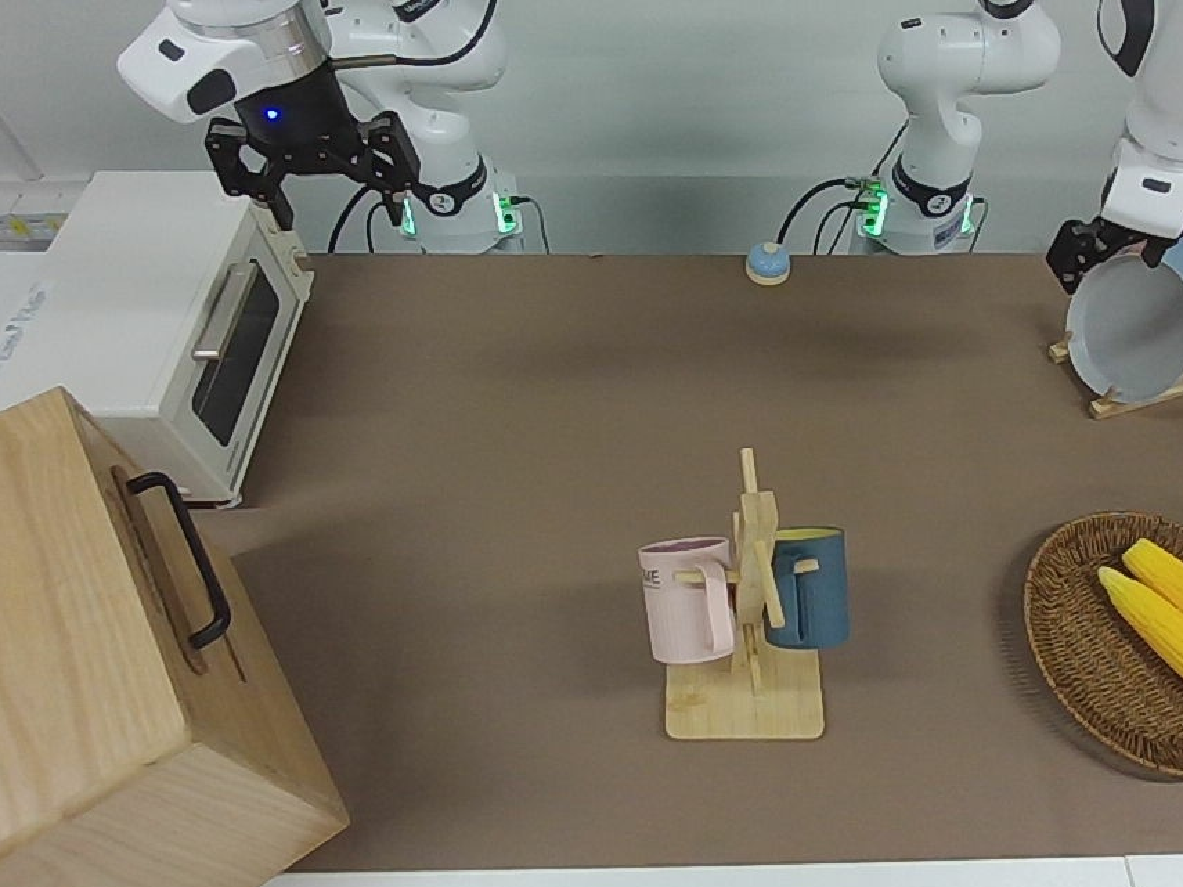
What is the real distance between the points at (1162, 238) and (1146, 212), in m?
0.157
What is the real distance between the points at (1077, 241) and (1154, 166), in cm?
11.1
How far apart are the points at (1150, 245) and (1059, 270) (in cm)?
12.3
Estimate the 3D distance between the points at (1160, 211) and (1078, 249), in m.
0.119
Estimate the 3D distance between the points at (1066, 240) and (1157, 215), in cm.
12.5
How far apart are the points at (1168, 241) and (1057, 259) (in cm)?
11.4
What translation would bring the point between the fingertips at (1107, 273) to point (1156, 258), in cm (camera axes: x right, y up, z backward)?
4.1, 1.3, 1.9
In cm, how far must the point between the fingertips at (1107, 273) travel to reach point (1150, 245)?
4.8
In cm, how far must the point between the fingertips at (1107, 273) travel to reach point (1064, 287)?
5.7
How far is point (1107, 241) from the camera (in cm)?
82.3
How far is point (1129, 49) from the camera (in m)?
0.683
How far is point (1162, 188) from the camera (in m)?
0.703
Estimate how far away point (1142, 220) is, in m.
0.707
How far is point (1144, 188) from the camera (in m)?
0.707
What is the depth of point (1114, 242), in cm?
82.2
